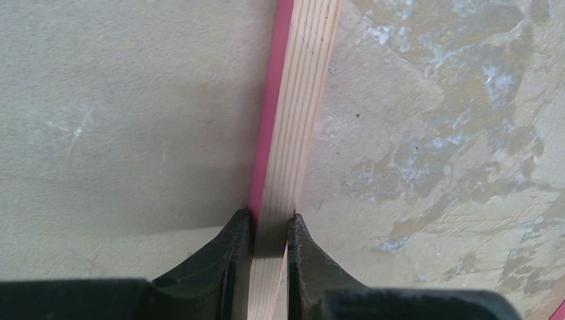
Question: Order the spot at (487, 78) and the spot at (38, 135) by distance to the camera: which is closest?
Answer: spot at (38, 135)

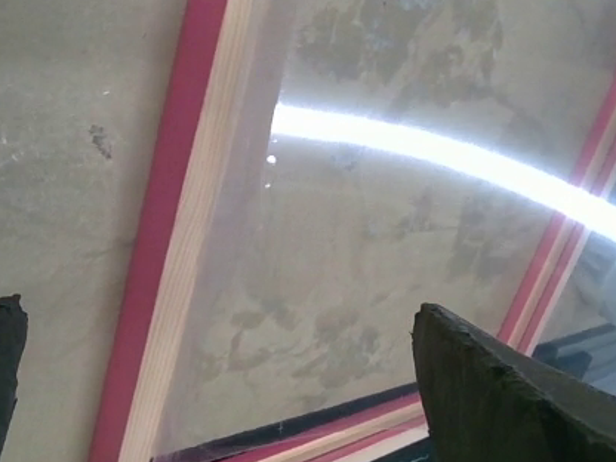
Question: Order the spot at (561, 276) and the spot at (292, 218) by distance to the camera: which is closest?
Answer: spot at (292, 218)

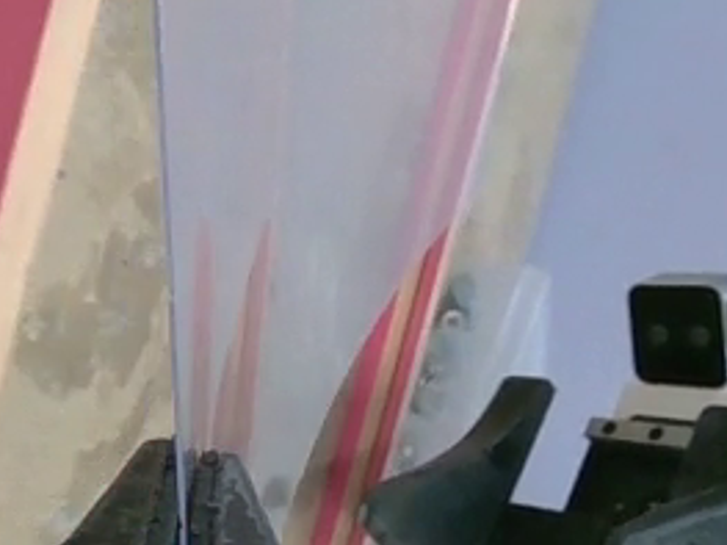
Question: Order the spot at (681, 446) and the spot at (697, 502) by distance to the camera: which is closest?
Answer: spot at (697, 502)

